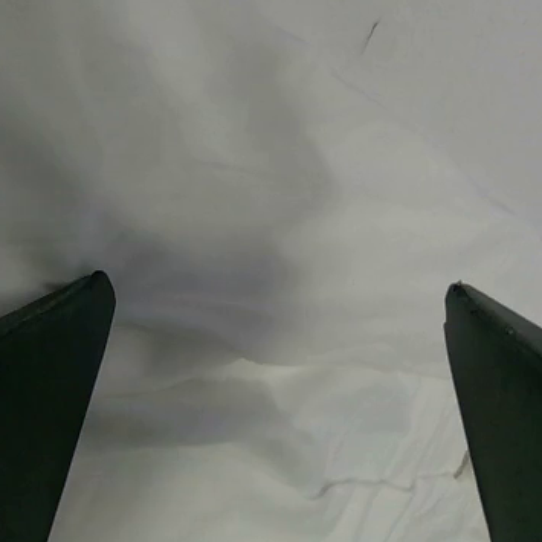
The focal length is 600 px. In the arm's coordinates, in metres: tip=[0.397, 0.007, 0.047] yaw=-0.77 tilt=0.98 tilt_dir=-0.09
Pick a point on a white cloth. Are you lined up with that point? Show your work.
White cloth: at (66, 87)
Where the gripper would land if lowered vertically: (183, 256)
Offset right in the image: about -0.030 m
Offset up in the image: about 0.050 m
Image right, in the arm's axes = (cos(yaw), sin(yaw)) = (cos(-0.77), sin(-0.77)) = (0.718, -0.696)
Image up, in the arm's axes = (-sin(yaw), cos(yaw)) = (0.696, 0.718)
Move = offset right * image right + offset up * image up = -0.030 * (0.718, -0.696) + 0.050 * (0.696, 0.718) = (0.013, 0.057) m
New position = tip + move = (0.397, 0.007) + (0.013, 0.057) = (0.410, 0.064) m
Distance to move = sqrt(0.013^2 + 0.057^2) = 0.058 m
Lined up (within 0.02 m)? 0.058 >= 0.02, so no
